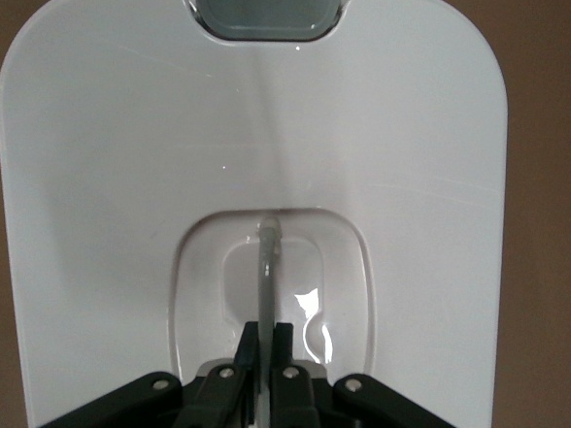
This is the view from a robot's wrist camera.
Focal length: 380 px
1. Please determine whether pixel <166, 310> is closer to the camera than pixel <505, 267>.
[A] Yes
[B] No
[A]
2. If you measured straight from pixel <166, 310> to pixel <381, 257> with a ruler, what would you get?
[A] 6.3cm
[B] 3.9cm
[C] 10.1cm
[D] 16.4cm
[C]
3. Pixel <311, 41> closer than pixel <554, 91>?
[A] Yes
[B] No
[A]
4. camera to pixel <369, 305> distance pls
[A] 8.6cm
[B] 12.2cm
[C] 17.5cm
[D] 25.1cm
[C]
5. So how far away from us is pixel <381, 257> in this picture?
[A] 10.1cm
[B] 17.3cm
[B]
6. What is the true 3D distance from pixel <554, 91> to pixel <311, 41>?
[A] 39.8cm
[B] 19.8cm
[A]
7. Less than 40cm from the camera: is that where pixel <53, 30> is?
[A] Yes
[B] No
[A]
